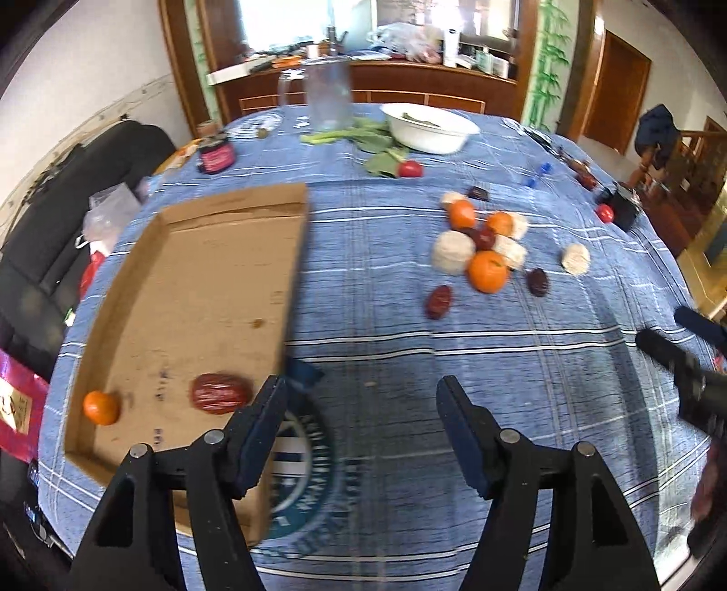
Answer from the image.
farther from camera (the shallow cardboard tray at x=136, y=255 vs the red date at x=221, y=393) = the shallow cardboard tray
distance from the dark jar at x=216, y=155 to the shallow cardboard tray at x=136, y=255 = 21.7 centimetres
depth diff the point at x=195, y=171 - the point at x=311, y=356 = 18.0 centimetres
camera-to-dark jar at x=216, y=155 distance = 35.3 centimetres
larger camera distance the point at x=291, y=241 or the point at x=301, y=414 = the point at x=291, y=241
camera-to-point at x=271, y=194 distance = 26.5 centimetres
camera range to the point at x=531, y=308 = 21.5 centimetres
